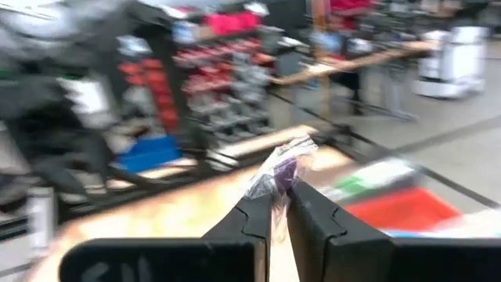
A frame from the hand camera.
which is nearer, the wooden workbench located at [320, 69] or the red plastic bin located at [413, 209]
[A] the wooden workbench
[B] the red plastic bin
B
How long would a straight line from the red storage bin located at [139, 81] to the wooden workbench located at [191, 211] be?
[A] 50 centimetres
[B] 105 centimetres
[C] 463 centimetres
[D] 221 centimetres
D
